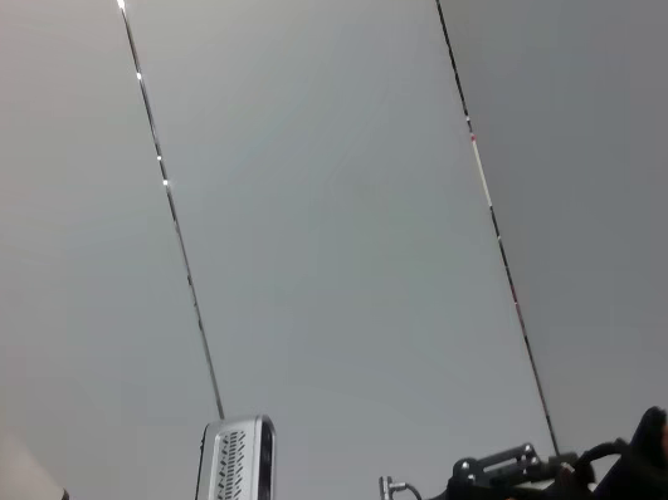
distance from camera to the point at <6, 148>?
82.3 centimetres
distance from camera to the point at <291, 465>?
87.7 centimetres
distance from camera to the point at <489, 254>?
96.6 centimetres
distance from camera to the point at <100, 53>?
85.8 centimetres
distance from camera to the point at <590, 62>?
78.5 centimetres
distance from camera to the point at <554, 415>?
95.5 centimetres
For this image, determine the depth of the point at <49, 185>.
83.2 centimetres
Kindly provide the distance between the point at <291, 465> and the point at <49, 185>.
41.5 centimetres
